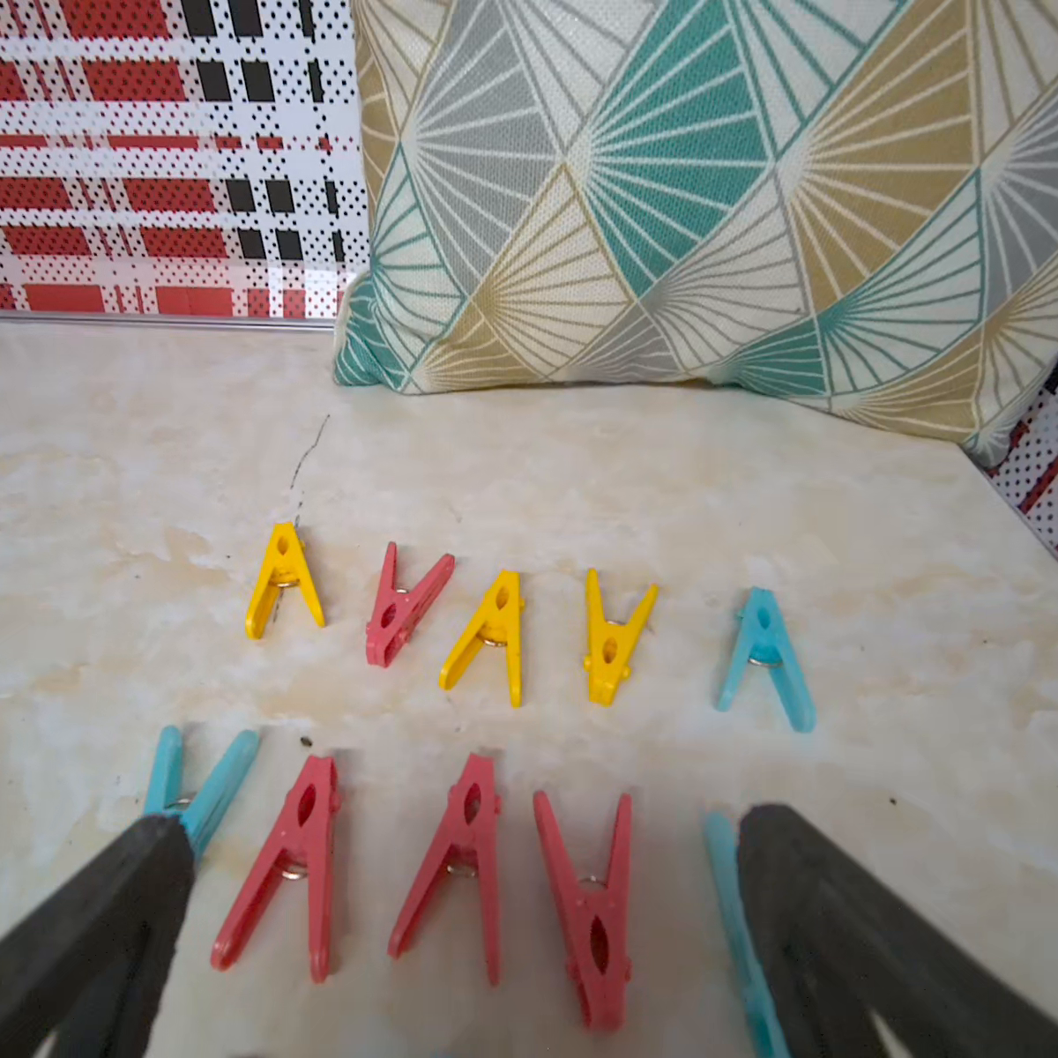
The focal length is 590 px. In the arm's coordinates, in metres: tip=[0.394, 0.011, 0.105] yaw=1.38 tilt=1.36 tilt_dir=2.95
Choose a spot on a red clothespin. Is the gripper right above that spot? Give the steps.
Red clothespin: at (465, 839)
Spot straight below the gripper: (456, 1031)
Offset right in the picture ~ 0.003 m
Offset up in the picture ~ 0.039 m
Picture right, in the arm's axes = (cos(yaw), sin(yaw)) = (cos(1.38), sin(1.38)) = (0.190, 0.982)
Picture up, in the arm's axes = (-sin(yaw), cos(yaw)) = (-0.982, 0.190)
Move = offset right * picture right + offset up * picture up = 0.003 * (0.190, 0.982) + 0.039 * (-0.982, 0.190) = (-0.038, 0.010) m
Goal = tip + move = (0.394, 0.011) + (-0.038, 0.010) = (0.356, 0.021) m
Distance to move = sqrt((-0.038)**2 + 0.010**2) = 0.039 m
Lined up (within 0.02 m)? 0.039 >= 0.02, so no
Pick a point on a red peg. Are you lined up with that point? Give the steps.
Red peg: at (589, 901)
Spot straight below the gripper: (456, 1031)
Offset right in the picture ~ 0.037 m
Offset up in the picture ~ 0.024 m
Picture right, in the arm's axes = (cos(yaw), sin(yaw)) = (cos(1.38), sin(1.38)) = (0.190, 0.982)
Picture up, in the arm's axes = (-sin(yaw), cos(yaw)) = (-0.982, 0.190)
Move = offset right * picture right + offset up * picture up = 0.037 * (0.190, 0.982) + 0.024 * (-0.982, 0.190) = (-0.017, 0.041) m
Goal = tip + move = (0.394, 0.011) + (-0.017, 0.041) = (0.377, 0.052) m
Distance to move = sqrt((-0.017)**2 + 0.041**2) = 0.044 m
Lined up (within 0.02 m)? 0.044 >= 0.02, so no
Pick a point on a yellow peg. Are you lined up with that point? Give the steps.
Yellow peg: at (495, 626)
Spot straight below the gripper: (456, 1031)
Offset right in the picture ~ 0.014 m
Offset up in the picture ~ 0.116 m
Picture right, in the arm's axes = (cos(yaw), sin(yaw)) = (cos(1.38), sin(1.38)) = (0.190, 0.982)
Picture up, in the arm's axes = (-sin(yaw), cos(yaw)) = (-0.982, 0.190)
Move = offset right * picture right + offset up * picture up = 0.014 * (0.190, 0.982) + 0.116 * (-0.982, 0.190) = (-0.111, 0.036) m
Goal = tip + move = (0.394, 0.011) + (-0.111, 0.036) = (0.283, 0.047) m
Distance to move = sqrt((-0.111)**2 + 0.036**2) = 0.117 m
Lined up (within 0.02 m)? 0.117 >= 0.02, so no
